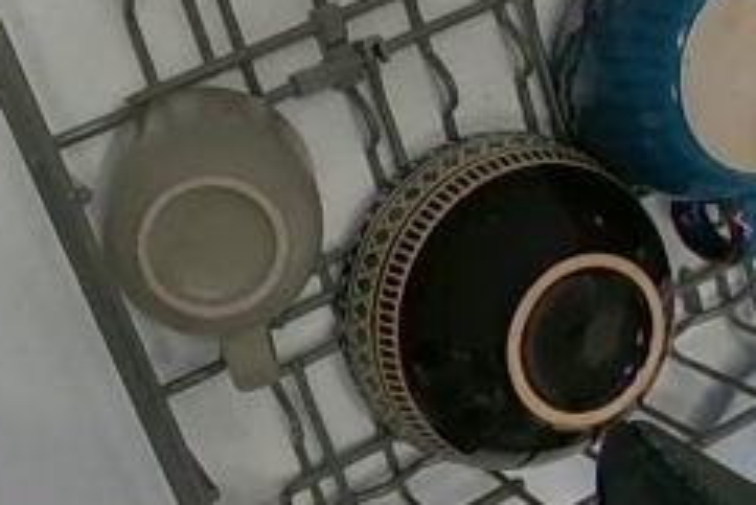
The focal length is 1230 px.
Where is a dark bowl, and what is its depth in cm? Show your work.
Pixel: (503, 315)
Endpoints: (506, 136), (506, 465)
Span in the image = 465 - 136 = 329 px
Real span ≈ 10.3 cm
Distance = focal length × real span / span in the image = 1230 × 10.3 / 329 = 38.5 cm
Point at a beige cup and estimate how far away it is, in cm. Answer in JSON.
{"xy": [211, 192], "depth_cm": 32.2}
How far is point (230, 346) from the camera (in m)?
0.347
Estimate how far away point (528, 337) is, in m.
0.354
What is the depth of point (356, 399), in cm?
41.9
